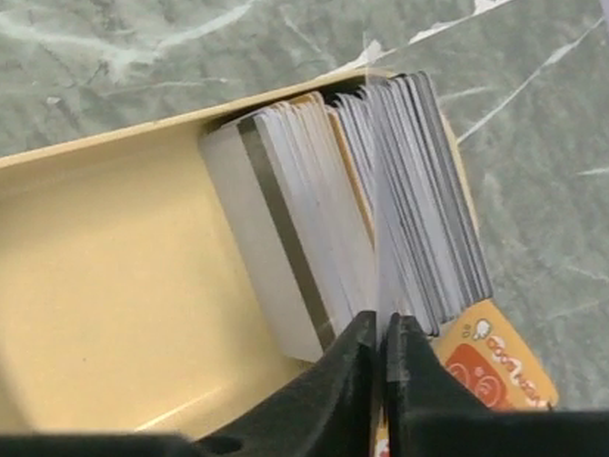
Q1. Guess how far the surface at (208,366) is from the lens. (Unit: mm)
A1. 239

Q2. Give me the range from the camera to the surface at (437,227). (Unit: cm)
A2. 20

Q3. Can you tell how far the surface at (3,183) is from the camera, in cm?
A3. 21

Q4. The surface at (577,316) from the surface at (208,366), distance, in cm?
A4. 21

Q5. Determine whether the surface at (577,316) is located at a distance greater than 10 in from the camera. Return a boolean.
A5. True

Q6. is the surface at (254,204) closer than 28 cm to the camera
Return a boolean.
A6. True

